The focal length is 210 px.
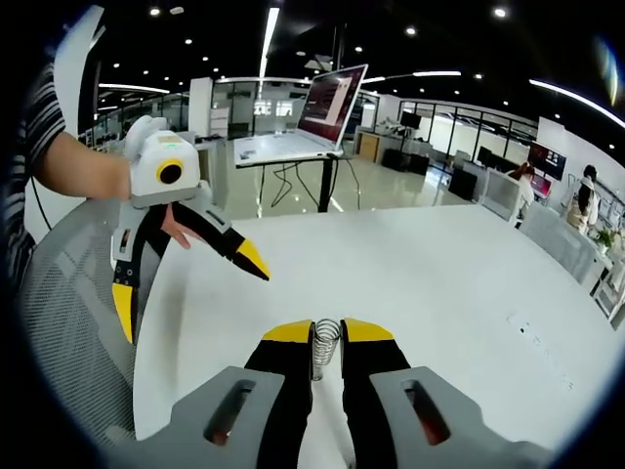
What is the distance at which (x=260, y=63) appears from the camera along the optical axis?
400.3 cm

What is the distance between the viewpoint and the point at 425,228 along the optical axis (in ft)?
1.680

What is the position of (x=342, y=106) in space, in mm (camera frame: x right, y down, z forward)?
(55, -313, 454)

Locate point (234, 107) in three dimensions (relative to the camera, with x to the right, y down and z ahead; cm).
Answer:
(-223.6, -322.9, 440.0)

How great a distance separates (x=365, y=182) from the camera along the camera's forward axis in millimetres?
3536

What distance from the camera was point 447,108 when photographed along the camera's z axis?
404.6 cm

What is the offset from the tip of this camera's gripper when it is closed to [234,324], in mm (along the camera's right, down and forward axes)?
(-114, 59, 106)

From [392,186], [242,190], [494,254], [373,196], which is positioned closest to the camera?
[494,254]

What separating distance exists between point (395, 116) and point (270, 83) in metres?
3.564

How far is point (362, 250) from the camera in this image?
403 millimetres

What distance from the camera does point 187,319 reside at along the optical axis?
0.221 meters

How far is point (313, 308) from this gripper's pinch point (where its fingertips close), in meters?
0.155

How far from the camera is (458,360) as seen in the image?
19.2cm

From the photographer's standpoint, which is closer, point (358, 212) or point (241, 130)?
point (358, 212)

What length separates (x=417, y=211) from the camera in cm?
60.9

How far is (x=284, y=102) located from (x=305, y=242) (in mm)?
5458

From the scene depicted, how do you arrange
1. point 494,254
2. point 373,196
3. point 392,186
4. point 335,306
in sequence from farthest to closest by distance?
point 392,186 > point 373,196 > point 494,254 > point 335,306

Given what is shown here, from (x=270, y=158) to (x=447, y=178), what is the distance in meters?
5.038

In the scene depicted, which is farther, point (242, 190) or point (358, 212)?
point (242, 190)

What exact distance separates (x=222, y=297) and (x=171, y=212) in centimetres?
14.1

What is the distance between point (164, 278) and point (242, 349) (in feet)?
0.640

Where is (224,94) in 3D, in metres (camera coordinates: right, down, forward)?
(-2.548, -3.629, 4.174)

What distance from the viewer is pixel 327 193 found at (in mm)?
769

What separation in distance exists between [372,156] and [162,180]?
5031 mm

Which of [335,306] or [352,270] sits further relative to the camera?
[352,270]

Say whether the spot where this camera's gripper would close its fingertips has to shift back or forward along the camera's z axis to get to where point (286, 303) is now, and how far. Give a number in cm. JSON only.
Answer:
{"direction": "forward", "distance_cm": 15.0}

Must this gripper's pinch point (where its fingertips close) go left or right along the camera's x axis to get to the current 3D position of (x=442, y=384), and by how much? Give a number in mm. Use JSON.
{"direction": "right", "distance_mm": 35}
